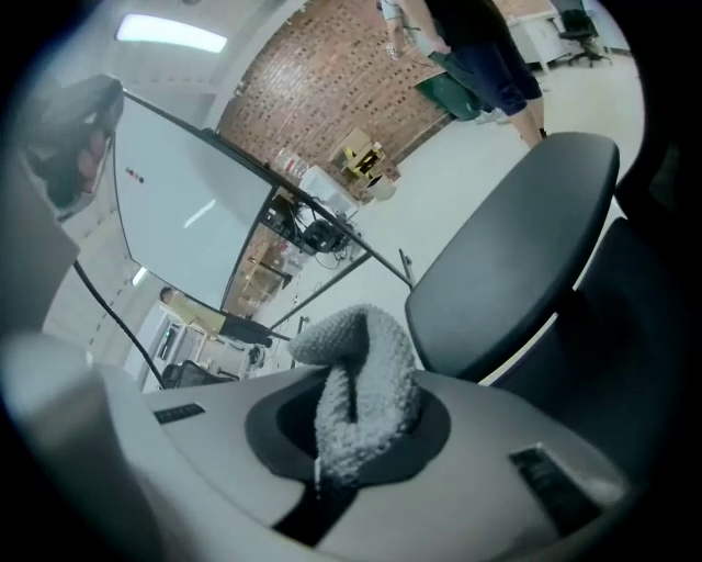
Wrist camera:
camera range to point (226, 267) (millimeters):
722
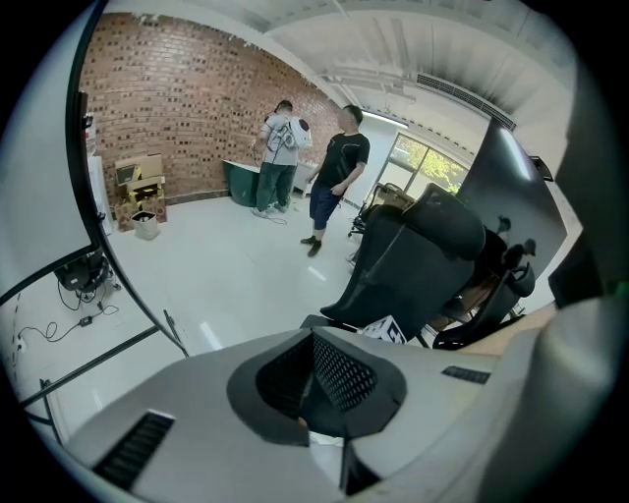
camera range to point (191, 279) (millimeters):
970
